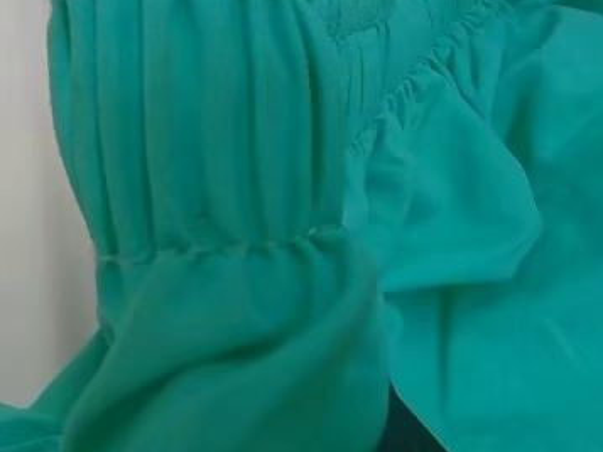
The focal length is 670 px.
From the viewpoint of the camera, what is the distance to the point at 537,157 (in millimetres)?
145

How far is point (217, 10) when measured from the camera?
0.065m

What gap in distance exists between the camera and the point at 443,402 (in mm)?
108

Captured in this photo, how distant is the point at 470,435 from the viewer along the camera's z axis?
105mm

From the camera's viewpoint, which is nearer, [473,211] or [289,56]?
[289,56]

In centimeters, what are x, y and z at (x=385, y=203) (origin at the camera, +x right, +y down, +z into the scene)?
(1.5, -0.4, 12.3)

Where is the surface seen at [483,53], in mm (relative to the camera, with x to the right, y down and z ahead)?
(39, -38, 156)

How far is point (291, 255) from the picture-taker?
0.214 feet

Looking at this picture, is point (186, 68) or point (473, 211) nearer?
point (186, 68)

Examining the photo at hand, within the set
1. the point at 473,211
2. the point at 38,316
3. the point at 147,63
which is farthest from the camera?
the point at 38,316

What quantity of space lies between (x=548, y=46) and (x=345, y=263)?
4.71 inches

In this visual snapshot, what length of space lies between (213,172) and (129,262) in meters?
0.012

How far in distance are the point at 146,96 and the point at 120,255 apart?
0.050 ft

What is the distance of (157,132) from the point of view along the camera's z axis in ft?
0.208

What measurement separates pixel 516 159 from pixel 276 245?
0.089 m

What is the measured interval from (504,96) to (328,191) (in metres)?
0.099

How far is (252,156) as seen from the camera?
0.212 ft

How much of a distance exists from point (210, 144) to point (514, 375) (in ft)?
0.250

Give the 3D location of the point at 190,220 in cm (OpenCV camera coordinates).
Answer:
(-1.1, -0.1, 6.4)

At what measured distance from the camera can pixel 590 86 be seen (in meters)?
0.155

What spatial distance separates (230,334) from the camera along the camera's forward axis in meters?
0.061

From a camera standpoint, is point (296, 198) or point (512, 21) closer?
point (296, 198)

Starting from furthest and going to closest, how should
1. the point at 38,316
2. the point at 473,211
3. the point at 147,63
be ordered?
the point at 38,316 > the point at 473,211 > the point at 147,63
